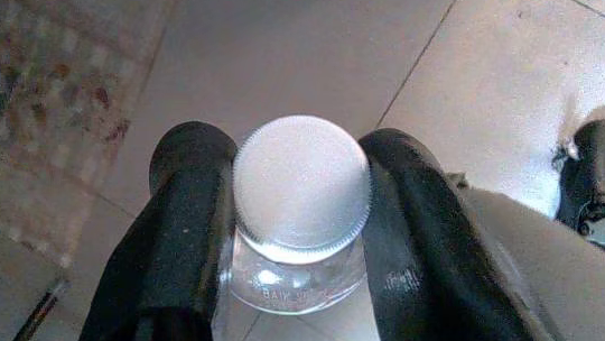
What's the minimum gripper opening that fits around the white screw cap, in millimeters?
Answer: 27 millimeters
I want to know how far the white screw cap is from the camera. (in millimeters)
Answer: 88 millimeters
